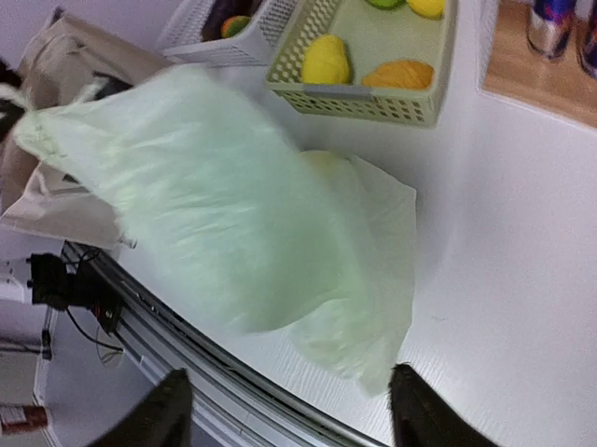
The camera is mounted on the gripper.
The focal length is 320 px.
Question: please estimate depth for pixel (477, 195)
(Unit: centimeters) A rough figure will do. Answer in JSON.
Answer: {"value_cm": 30}

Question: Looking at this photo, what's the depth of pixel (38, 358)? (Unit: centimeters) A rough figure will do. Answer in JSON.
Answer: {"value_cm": 60}

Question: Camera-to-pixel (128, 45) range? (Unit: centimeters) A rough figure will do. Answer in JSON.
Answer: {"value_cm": 40}

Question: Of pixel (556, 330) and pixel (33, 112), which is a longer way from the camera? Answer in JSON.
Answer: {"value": "pixel (556, 330)"}

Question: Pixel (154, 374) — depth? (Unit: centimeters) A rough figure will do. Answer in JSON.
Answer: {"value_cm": 42}

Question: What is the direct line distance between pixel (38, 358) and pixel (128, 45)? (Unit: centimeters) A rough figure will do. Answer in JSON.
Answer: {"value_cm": 78}

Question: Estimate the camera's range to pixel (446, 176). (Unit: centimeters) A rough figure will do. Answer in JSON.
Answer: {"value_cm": 32}

